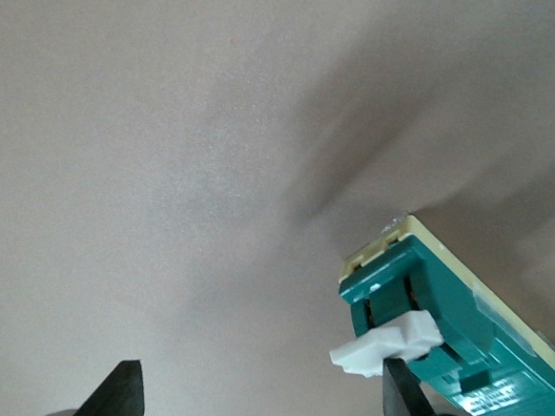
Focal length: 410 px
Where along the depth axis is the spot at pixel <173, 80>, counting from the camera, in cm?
18.0 centimetres
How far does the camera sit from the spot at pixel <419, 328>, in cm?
14.3 centimetres
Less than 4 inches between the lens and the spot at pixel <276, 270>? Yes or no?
no
